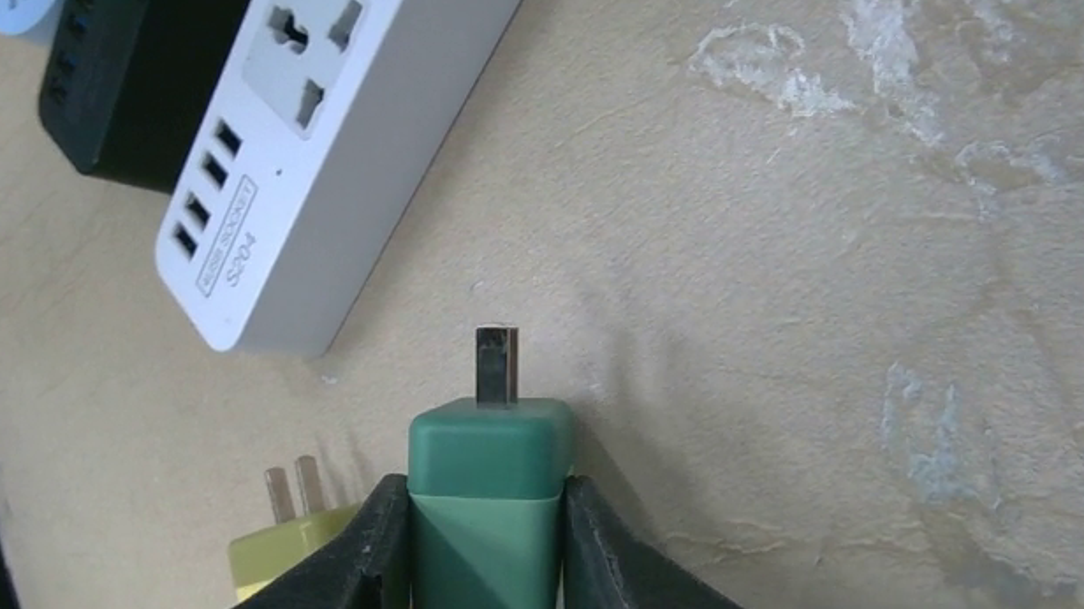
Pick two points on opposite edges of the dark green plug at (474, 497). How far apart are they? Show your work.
Real span ~ 2.6 cm
Opposite edges: (410, 495), (559, 501)
Span in the image = sqrt((559 - 410)**2 + (501 - 495)**2) = 149 px
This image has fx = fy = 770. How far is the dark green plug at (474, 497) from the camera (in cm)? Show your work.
Depth = focal length * real span / span in the image = 770 * 2.6 / 149 = 13.4 cm
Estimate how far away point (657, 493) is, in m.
0.161
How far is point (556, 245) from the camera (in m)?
0.173
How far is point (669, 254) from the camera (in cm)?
15.7
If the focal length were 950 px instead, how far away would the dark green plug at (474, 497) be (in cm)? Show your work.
Depth = focal length * real span / span in the image = 950 * 2.6 / 149 = 16.6 cm
